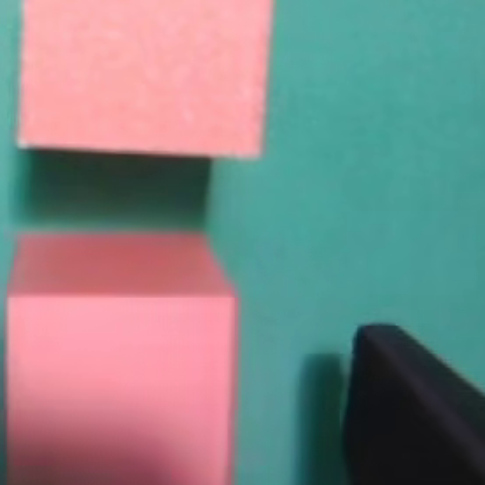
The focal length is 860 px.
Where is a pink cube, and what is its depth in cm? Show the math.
Pixel: (116, 400)
Edge pixels: (4, 378), (235, 378)
Size in pixels = 235 - 4 = 231 px
Physical size ≈ 2.9 cm
Depth = focal length * physical size / size in pixels = 860 * 2.9 / 231 = 10.8 cm
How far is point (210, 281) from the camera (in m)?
0.113
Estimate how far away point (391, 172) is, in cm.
13.7
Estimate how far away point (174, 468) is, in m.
0.110
